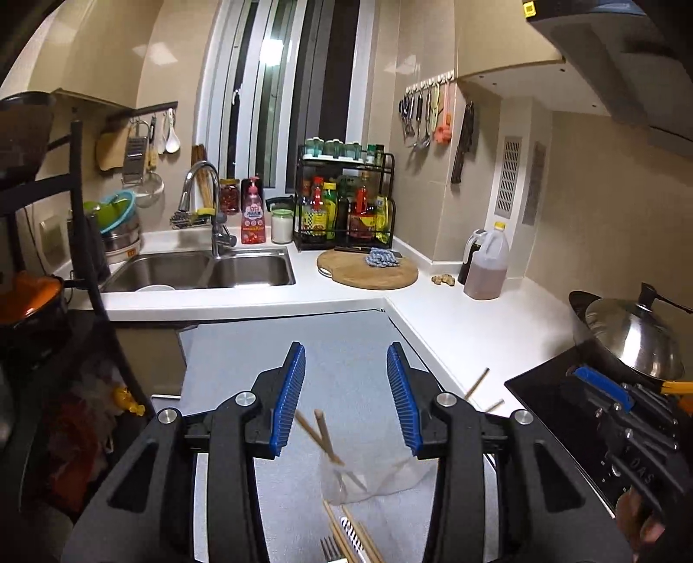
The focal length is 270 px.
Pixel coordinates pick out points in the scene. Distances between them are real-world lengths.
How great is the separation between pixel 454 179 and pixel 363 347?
1.936 ft

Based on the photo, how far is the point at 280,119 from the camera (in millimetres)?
1029

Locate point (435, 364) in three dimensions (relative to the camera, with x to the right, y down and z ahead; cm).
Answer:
(18.2, 16.9, 50.6)

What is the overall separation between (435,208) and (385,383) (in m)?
0.604

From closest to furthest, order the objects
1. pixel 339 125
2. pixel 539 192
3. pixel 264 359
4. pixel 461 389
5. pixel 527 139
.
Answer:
1. pixel 461 389
2. pixel 264 359
3. pixel 527 139
4. pixel 539 192
5. pixel 339 125

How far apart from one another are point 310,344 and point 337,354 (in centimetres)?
7.0

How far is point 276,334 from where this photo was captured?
0.614 metres

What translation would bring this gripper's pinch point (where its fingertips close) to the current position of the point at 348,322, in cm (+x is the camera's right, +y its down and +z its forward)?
(0.2, 7.3, 55.7)

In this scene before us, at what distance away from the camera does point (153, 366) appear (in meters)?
0.622

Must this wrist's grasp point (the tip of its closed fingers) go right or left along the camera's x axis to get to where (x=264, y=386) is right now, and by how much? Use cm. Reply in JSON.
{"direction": "left", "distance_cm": 2.8}

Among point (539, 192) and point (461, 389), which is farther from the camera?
point (539, 192)

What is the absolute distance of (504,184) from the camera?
2.519 ft

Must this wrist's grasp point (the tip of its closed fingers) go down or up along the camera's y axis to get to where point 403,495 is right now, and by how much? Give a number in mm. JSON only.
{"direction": "down", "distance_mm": 275}

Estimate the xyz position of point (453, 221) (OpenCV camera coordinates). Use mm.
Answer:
(359, -203, 832)

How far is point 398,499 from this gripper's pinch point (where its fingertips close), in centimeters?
32.3

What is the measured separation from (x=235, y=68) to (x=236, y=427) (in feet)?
4.605

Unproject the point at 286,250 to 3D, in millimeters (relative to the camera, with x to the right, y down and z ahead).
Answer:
(-240, -121, 1041)

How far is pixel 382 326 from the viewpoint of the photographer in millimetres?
680

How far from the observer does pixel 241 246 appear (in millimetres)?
1047

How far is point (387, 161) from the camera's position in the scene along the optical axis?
3.529ft

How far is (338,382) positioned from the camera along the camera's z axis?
1.622 ft

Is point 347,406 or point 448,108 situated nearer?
point 347,406

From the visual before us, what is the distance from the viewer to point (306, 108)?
1.038 m

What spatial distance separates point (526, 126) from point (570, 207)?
0.999 feet

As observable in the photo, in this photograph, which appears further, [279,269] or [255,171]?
[255,171]

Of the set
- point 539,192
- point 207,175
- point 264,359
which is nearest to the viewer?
point 264,359

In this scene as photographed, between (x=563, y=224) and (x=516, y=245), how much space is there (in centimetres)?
20.1
